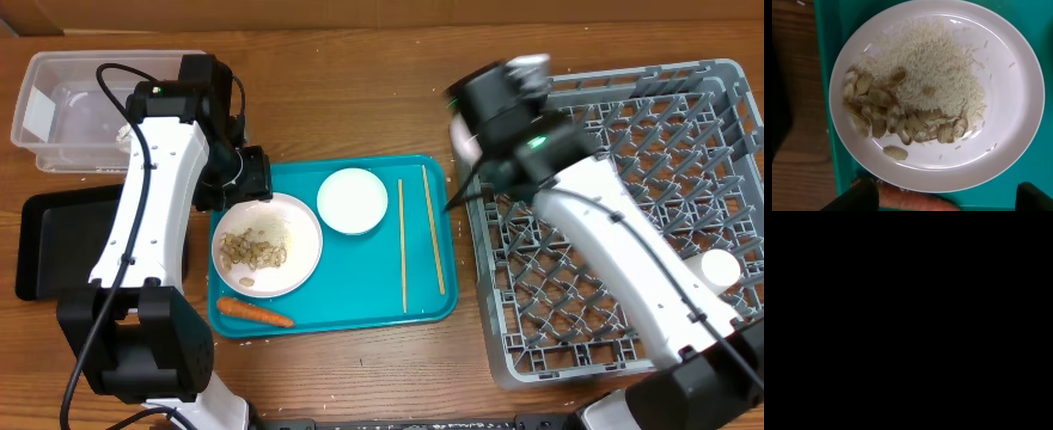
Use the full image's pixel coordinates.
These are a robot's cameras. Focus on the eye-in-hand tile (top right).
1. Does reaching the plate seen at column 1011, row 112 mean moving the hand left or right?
right
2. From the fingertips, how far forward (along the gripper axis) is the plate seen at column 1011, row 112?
14.0 cm
